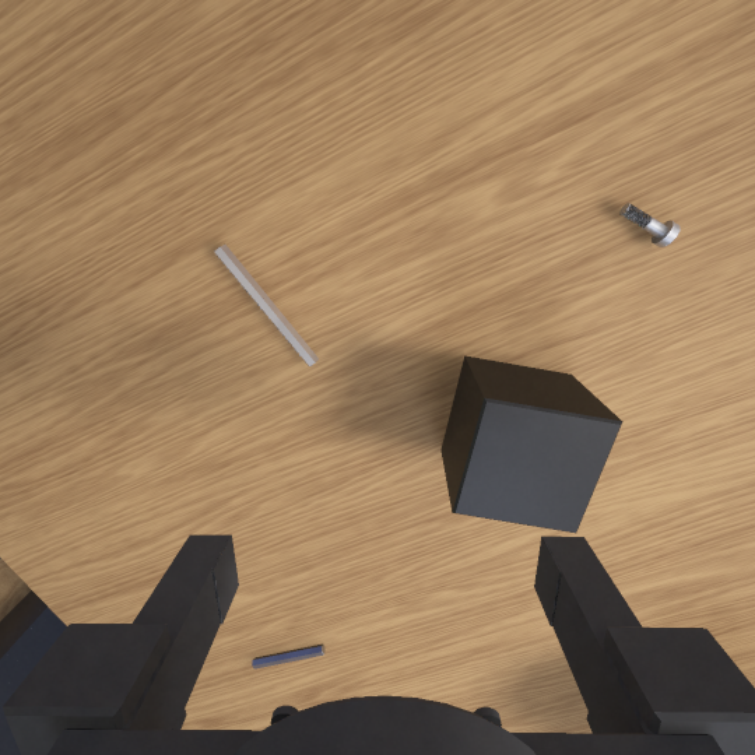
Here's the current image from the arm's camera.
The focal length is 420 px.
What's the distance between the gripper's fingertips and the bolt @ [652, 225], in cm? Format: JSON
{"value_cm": 18.4}
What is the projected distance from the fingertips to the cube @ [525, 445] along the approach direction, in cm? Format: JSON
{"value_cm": 4.9}
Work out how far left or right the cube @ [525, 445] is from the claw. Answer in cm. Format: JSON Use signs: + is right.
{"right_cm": 5.8}
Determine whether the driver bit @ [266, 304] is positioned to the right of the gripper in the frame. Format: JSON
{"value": false}
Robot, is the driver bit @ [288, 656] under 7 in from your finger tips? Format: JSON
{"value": false}
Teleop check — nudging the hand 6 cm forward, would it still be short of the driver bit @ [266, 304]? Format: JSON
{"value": true}
